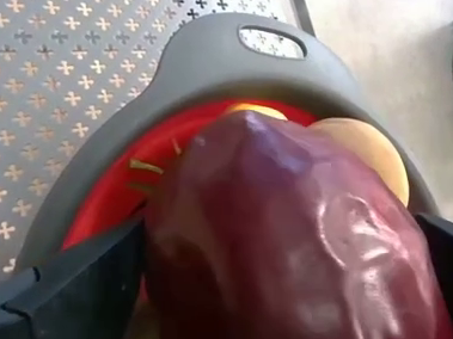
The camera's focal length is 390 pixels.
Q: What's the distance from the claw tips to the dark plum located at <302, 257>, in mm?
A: approx. 37 millimeters
